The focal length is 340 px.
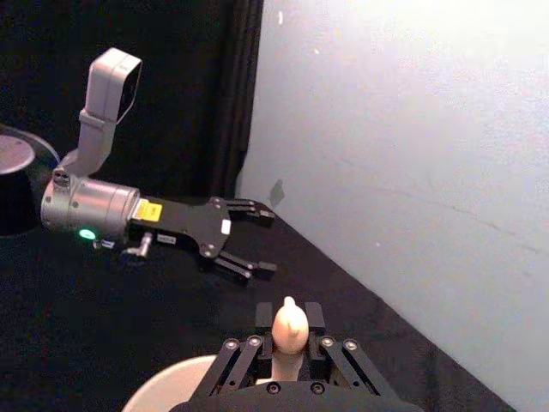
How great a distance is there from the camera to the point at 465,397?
1.192 ft

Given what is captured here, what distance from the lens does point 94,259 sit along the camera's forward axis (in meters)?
0.486

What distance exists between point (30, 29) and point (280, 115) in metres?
0.559

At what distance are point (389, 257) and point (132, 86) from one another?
43.0 centimetres

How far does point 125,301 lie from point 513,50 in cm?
53.9

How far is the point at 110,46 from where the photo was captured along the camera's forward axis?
30.61 inches

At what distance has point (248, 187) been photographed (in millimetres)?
971

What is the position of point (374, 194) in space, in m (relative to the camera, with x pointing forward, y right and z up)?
(0.553, 0.167, 0.019)

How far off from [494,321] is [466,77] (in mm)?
298

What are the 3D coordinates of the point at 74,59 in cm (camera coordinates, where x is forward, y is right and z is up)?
(75.3, -44.7, 33.0)

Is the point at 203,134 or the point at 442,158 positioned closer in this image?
the point at 442,158

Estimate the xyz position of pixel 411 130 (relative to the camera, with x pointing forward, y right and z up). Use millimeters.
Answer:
(490, 202, 110)

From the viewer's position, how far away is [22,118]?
745 mm

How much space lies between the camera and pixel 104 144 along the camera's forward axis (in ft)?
0.908

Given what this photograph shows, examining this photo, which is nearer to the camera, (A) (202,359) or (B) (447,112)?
(A) (202,359)

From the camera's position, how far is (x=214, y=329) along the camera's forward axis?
0.400 meters

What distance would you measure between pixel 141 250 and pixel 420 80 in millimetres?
432

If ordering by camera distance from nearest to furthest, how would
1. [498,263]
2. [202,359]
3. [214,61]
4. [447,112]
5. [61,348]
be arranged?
[202,359], [61,348], [498,263], [447,112], [214,61]

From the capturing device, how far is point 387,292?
528 millimetres

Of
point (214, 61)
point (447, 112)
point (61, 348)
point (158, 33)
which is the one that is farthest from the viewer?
point (214, 61)

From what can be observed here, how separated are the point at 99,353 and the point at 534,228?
1.534 ft

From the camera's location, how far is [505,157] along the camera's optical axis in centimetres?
38.1
